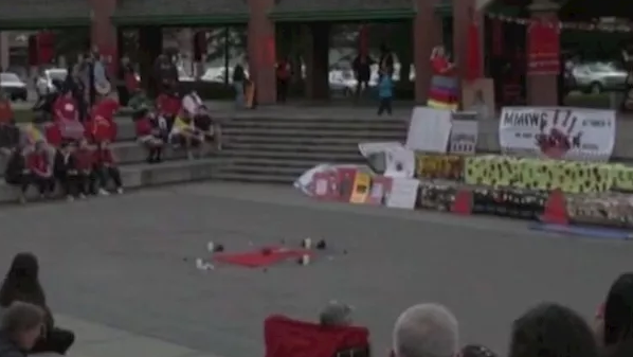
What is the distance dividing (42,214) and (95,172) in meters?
2.90

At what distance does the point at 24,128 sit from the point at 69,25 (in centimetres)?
1177

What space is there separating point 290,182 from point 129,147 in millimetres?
3787

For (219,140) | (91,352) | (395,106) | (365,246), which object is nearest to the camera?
(91,352)

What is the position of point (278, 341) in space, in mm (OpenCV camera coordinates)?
(-229, 987, 7636)

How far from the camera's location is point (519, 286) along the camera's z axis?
49.3ft

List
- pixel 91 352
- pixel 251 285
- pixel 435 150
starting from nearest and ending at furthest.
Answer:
pixel 91 352, pixel 251 285, pixel 435 150

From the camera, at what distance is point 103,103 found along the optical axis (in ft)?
87.8

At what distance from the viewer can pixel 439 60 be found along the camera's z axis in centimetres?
2815

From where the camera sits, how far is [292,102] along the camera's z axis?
37865 mm

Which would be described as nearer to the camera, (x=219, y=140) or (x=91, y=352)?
(x=91, y=352)

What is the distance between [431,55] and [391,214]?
426 inches

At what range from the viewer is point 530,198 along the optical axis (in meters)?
21.2

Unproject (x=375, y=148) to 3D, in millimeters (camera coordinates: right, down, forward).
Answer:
(1145, -581, 24445)

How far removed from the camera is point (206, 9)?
118 feet

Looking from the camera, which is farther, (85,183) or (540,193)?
(85,183)

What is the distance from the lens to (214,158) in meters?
28.9

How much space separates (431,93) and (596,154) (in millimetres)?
7041

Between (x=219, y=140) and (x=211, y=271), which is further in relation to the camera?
(x=219, y=140)

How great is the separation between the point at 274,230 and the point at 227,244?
168 centimetres

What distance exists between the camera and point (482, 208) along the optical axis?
2198 centimetres

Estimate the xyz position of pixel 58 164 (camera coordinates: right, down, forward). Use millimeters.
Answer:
(-5115, -273, 24754)

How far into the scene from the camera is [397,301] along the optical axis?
561 inches
